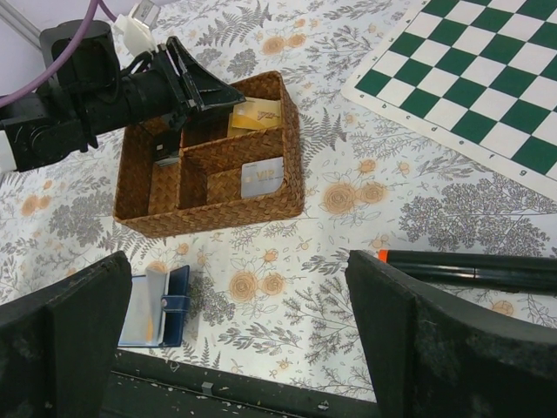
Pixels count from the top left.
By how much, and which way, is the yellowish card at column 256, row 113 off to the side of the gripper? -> Estimate: 2.3 centimetres to the right.
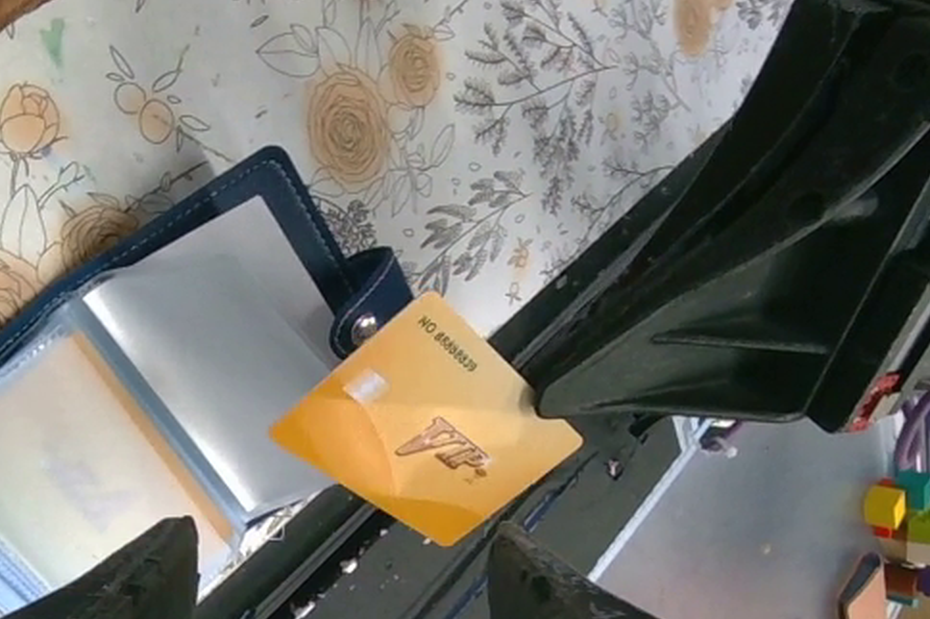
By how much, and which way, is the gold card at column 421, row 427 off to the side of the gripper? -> Estimate: 2.1 centimetres to the right.
